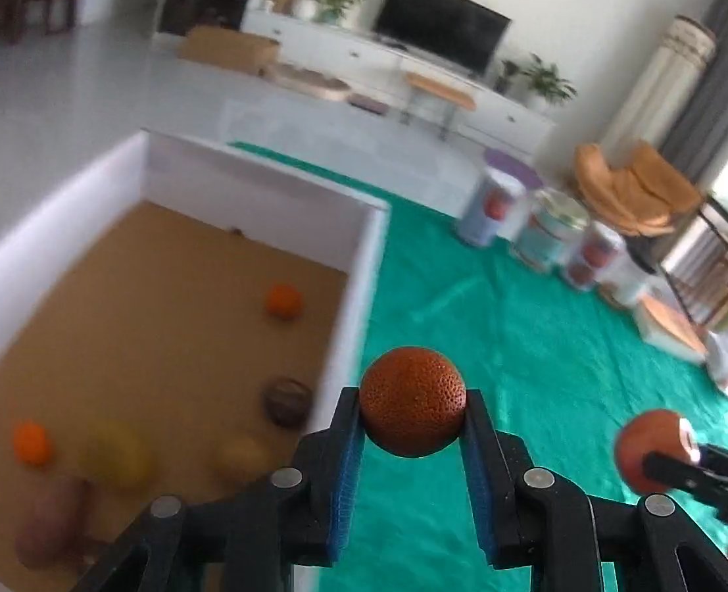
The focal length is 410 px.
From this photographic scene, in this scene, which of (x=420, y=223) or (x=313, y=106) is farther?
(x=313, y=106)

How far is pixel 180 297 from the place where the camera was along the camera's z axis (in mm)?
382

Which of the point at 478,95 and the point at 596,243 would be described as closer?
the point at 596,243

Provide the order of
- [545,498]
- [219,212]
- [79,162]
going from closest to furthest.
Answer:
[545,498]
[219,212]
[79,162]

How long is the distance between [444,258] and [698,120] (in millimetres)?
2701

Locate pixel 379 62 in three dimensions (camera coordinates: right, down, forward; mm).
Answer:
(70, -1572, 2427)

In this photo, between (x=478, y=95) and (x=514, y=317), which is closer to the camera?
(x=514, y=317)

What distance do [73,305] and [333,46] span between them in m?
2.672

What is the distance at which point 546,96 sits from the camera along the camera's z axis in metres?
2.408

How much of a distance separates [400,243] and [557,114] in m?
2.697

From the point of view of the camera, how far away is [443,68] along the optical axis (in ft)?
8.168

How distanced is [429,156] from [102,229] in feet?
7.005

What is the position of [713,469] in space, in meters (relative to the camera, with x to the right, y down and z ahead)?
(0.291, 0.151, 0.225)

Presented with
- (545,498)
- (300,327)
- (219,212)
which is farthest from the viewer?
(219,212)

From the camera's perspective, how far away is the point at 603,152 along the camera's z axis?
2.463 metres

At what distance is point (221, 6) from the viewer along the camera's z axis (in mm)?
2309

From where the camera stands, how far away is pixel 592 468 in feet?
1.278

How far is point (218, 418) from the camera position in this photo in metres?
0.313

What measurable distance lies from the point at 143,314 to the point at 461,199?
6.151 feet

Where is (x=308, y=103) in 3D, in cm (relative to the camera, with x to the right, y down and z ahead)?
(-35.8, -116.0, 226.2)

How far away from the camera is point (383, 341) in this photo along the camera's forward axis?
0.436 meters

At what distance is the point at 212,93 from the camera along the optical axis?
201.2cm

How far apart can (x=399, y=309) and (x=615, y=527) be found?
0.422 meters
